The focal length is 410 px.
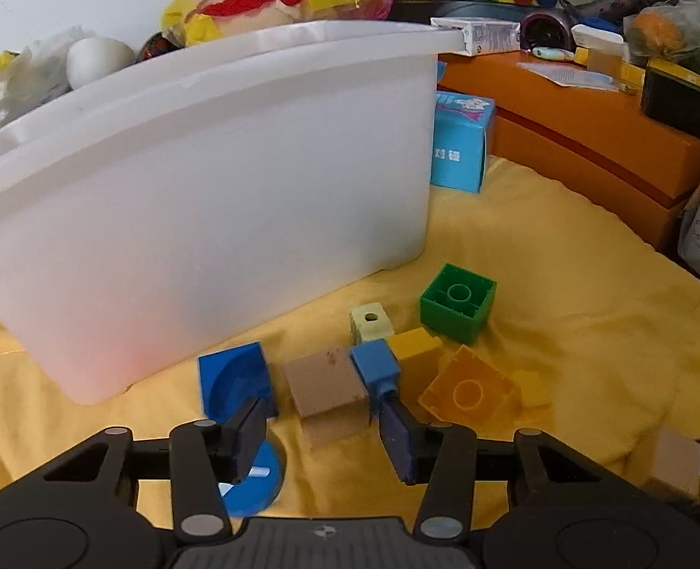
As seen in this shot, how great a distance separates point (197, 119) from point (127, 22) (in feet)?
1.810

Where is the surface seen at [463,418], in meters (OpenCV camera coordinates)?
(0.047, 0.054, 0.154)

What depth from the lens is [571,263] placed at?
9.40 inches

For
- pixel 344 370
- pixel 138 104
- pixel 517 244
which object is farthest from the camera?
pixel 517 244

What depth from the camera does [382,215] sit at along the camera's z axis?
0.224 m

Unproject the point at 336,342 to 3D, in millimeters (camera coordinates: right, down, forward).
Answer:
(-7, 30, 209)

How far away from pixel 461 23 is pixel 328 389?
1.190 ft

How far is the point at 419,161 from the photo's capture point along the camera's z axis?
215mm

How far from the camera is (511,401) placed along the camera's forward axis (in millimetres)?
161

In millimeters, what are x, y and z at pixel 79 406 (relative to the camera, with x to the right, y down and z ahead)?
(-150, 66, 180)

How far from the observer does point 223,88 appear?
4.95 inches

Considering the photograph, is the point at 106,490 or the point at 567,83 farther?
the point at 567,83

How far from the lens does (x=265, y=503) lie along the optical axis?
14.3cm

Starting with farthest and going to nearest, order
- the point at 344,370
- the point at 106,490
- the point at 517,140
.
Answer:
the point at 517,140 → the point at 344,370 → the point at 106,490

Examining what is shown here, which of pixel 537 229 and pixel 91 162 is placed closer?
pixel 91 162

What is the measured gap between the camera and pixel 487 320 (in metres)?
0.210

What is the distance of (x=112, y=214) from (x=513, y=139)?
35.5cm

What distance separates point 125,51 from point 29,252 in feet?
1.540

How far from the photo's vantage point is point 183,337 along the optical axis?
0.641 feet

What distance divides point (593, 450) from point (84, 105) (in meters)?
0.367

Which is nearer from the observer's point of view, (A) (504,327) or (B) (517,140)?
(A) (504,327)

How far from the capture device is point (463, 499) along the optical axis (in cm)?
6.5

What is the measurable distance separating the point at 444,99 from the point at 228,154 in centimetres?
25.5
